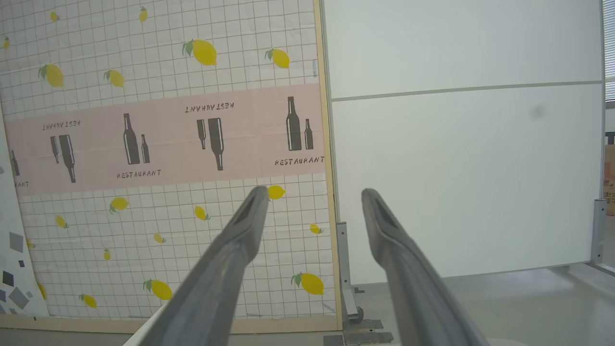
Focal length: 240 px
pixel (475,172) z distance from camera: 0.923 meters
dist pixel (460,266) to the plain white partition at (461,168): 0.408 meters
range delta pixel (427,188) minus pixel (236,66): 0.180 meters
viewer distance to pixel (545,37): 0.853 meters
front-most of pixel (190,180), pixel (460,266): Pixel (190,180)
distance camera to the plain white partition at (461,168): 0.923 meters
